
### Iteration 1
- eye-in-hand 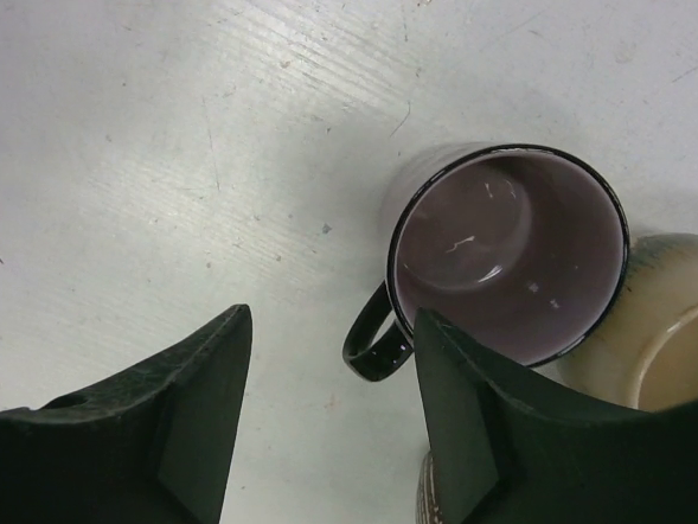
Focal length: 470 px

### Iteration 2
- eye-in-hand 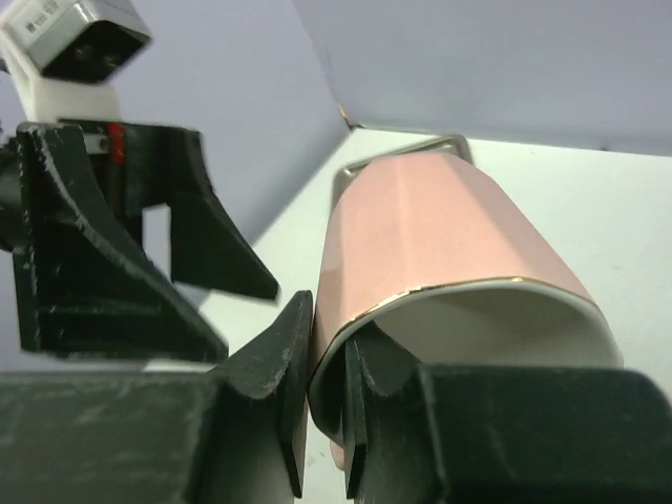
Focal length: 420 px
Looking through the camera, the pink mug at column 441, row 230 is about 11.7 cm away.
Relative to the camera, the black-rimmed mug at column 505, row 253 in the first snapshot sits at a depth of 24.2 cm.
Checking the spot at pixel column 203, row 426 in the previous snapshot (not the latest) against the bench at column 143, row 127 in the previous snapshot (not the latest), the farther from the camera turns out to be the bench at column 143, row 127 in the previous snapshot (not the latest).
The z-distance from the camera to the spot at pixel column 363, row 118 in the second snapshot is 92.2 cm.
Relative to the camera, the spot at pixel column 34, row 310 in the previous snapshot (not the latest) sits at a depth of 26.5 cm.
